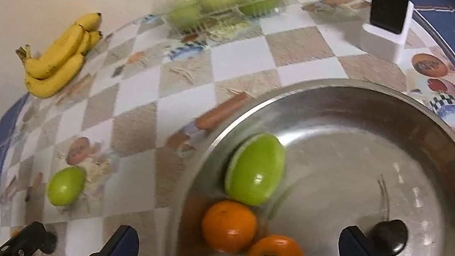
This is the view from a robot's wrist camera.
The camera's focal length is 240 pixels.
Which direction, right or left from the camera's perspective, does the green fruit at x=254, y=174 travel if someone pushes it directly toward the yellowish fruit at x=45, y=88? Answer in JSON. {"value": "left"}
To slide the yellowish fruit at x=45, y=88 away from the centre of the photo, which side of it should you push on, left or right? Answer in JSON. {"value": "right"}
